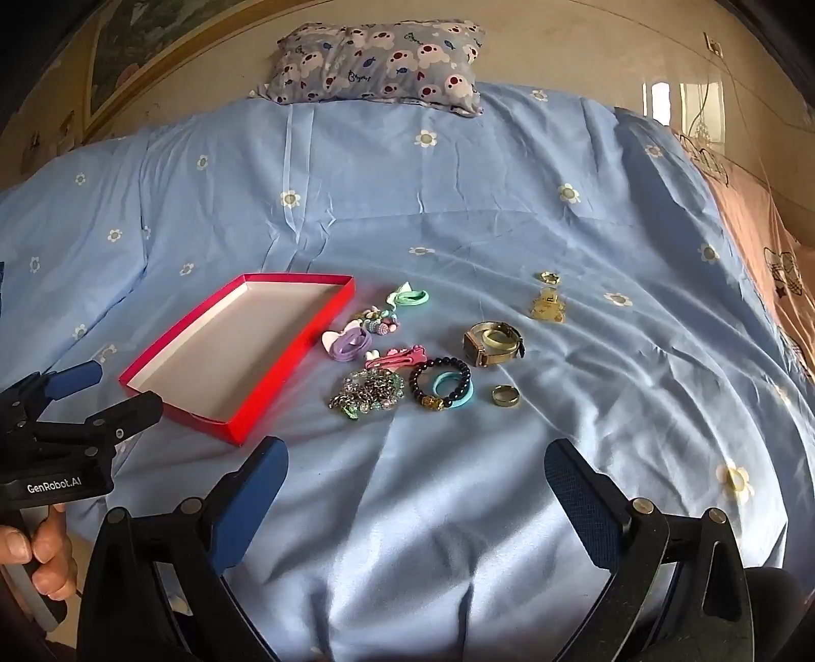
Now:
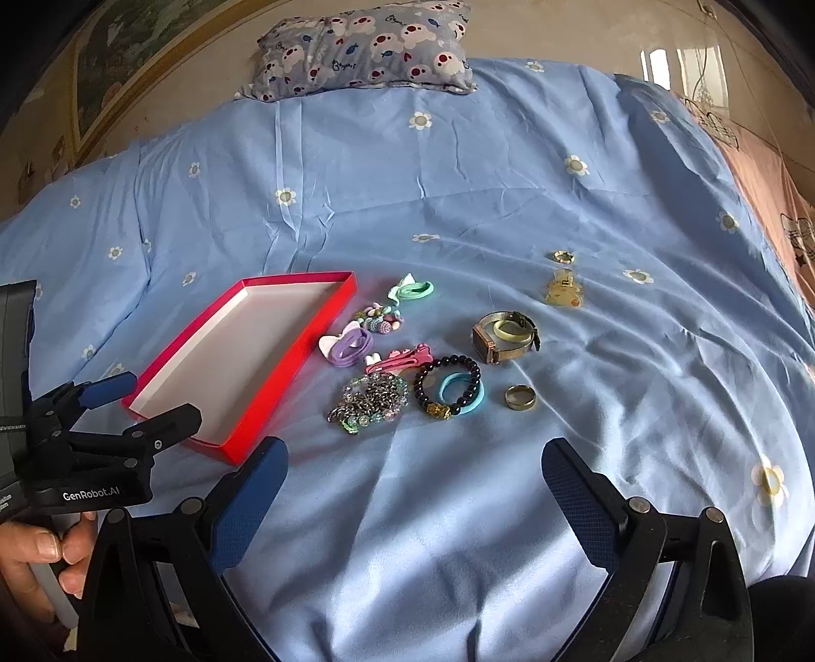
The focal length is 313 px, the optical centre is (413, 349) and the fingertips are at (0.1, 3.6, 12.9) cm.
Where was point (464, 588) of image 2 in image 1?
[457, 554]
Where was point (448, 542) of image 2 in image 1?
[442, 514]
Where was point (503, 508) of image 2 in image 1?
[491, 487]
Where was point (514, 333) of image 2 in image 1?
[501, 342]
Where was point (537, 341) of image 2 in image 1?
[521, 349]
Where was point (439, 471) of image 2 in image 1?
[433, 454]
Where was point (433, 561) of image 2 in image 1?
[428, 531]
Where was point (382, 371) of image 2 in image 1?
[380, 367]
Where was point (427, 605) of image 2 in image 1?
[423, 571]
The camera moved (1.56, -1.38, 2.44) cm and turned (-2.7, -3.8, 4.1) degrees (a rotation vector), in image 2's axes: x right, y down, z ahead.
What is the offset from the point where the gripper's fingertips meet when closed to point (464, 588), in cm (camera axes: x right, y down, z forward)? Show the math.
Match in image 1: (457, 554)
Lens distortion: too large to triangulate
Depth ≈ 11.5 cm
Right of the camera ≈ 2.4 cm
Down from the camera ≈ 11.3 cm
Offset = (right, down, depth) - fingertips = (2.4, 11.3, 11.5) - (0.1, 3.6, 12.9) = (2.3, 7.7, -1.4) cm
If I closed now, would that point be between the fingertips? no
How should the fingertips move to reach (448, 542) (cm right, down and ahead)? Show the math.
Match in image 1: (442, 514)
Lens distortion: too large to triangulate
Depth ≈ 13.5 cm
Right of the camera ≈ 1.8 cm
Down from the camera ≈ 9.7 cm
Offset = (right, down, depth) - fingertips = (1.8, 9.7, 13.5) - (0.1, 3.6, 12.9) = (1.7, 6.1, 0.6) cm
If I closed now, would that point be between the fingertips? no
